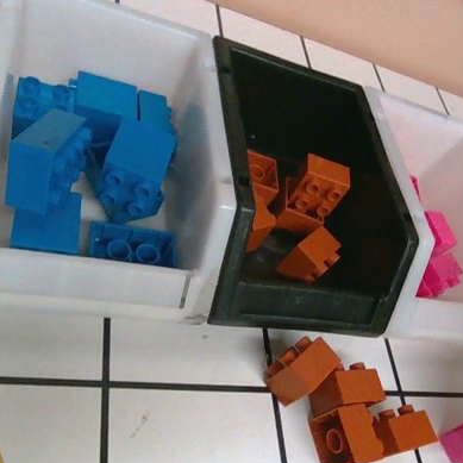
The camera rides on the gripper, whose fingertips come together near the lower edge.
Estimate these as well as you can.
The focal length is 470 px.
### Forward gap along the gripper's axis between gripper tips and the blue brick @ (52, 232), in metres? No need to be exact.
0.15

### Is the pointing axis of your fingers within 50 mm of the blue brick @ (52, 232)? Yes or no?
no

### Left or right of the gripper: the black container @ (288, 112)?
right

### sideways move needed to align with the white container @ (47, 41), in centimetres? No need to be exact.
left by 11

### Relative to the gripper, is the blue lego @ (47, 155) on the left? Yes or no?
yes

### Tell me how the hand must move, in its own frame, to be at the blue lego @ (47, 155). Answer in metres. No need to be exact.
left by 0.08; up by 0.03; forward by 0.14

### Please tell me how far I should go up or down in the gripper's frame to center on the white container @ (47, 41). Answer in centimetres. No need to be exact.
up by 8

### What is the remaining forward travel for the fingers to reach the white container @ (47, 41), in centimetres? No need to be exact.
25

